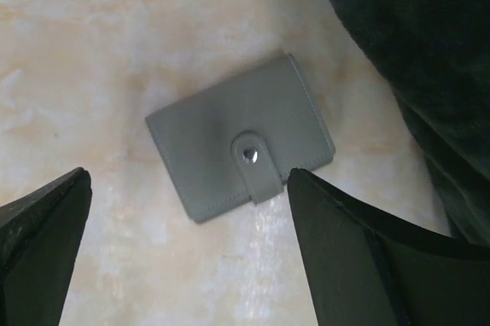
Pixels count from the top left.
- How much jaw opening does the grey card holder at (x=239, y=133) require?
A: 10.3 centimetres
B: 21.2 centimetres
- A
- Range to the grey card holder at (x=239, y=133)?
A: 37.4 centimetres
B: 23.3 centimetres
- B
